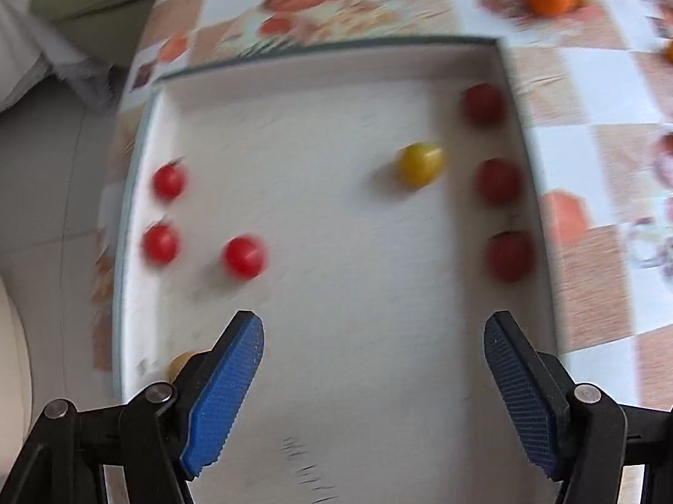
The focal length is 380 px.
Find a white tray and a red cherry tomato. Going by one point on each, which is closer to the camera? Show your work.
White tray: at (371, 468), depth ≈ 15.6 cm
Red cherry tomato: at (244, 256), depth ≈ 17.7 cm
Comparison: 15.6 < 17.7
Closer to the camera: white tray
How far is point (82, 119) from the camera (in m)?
0.987
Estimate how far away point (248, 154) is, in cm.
21.4
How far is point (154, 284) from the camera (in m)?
0.193
